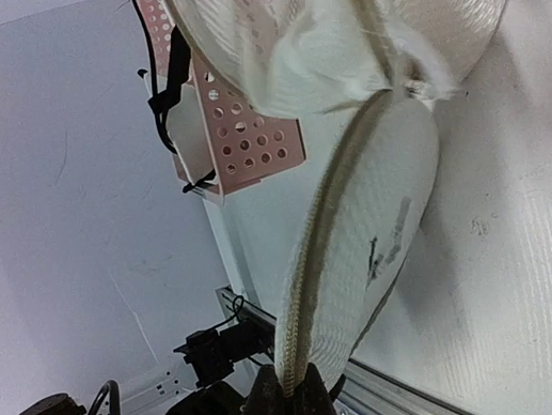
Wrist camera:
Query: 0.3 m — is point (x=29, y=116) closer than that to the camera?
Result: No
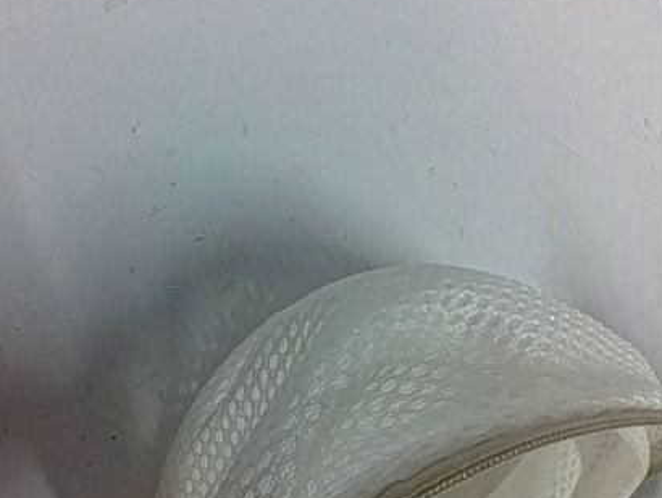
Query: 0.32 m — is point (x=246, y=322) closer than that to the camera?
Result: Yes
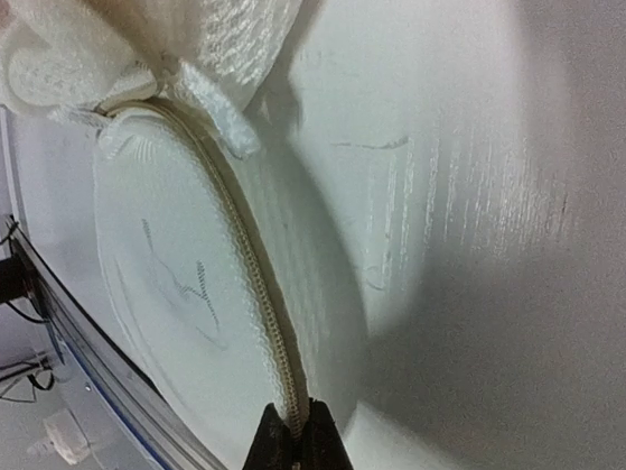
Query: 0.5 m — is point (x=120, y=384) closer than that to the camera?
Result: Yes
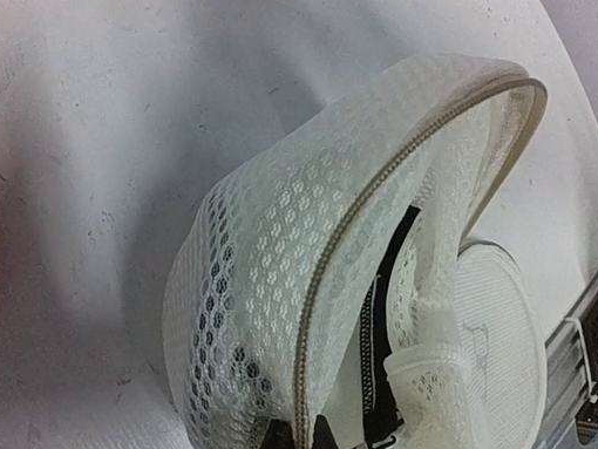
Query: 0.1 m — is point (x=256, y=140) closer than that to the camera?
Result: No
